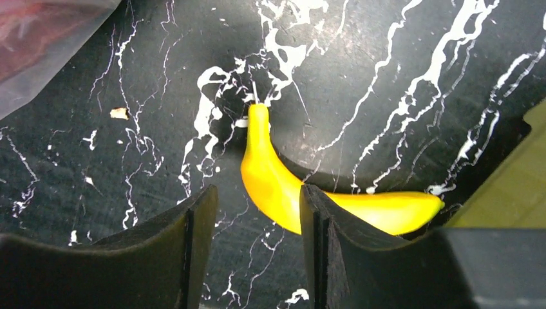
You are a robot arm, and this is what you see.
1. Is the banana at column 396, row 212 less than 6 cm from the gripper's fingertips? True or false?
false
